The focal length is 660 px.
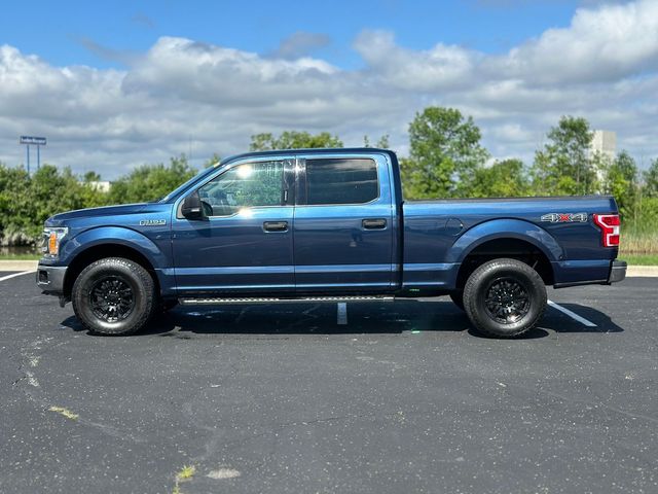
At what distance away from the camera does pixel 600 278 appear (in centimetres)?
719

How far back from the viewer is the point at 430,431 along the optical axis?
4320mm

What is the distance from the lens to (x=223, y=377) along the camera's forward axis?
5688 mm

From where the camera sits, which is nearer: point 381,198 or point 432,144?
point 381,198

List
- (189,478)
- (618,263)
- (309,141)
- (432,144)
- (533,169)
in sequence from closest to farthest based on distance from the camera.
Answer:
(189,478) < (618,263) < (533,169) < (309,141) < (432,144)

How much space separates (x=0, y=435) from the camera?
428 cm

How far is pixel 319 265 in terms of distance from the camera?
7.23 metres

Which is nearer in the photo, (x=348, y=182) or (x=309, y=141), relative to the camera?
(x=348, y=182)

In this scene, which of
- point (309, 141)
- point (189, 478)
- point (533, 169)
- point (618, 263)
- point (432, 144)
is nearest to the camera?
point (189, 478)

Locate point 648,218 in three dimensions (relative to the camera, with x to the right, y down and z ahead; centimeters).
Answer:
(994, -88, 2069)

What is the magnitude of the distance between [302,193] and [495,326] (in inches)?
100.0

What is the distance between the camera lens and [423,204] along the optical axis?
283 inches

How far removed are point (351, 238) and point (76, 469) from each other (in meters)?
4.03

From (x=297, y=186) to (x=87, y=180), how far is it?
39.9 metres

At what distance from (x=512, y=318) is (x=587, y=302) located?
3.13m

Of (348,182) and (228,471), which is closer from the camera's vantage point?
(228,471)

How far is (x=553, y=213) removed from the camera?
7094 millimetres

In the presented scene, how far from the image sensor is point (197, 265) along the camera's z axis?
7.26 meters

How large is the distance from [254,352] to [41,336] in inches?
103

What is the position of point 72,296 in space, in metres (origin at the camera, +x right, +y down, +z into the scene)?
(-2.84, 0.55, 7.36)

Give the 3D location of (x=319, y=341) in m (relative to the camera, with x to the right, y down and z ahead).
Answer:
(-0.11, 1.01, 7.15)

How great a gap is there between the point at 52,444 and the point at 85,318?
11.0 ft

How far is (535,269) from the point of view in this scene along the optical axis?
7645mm
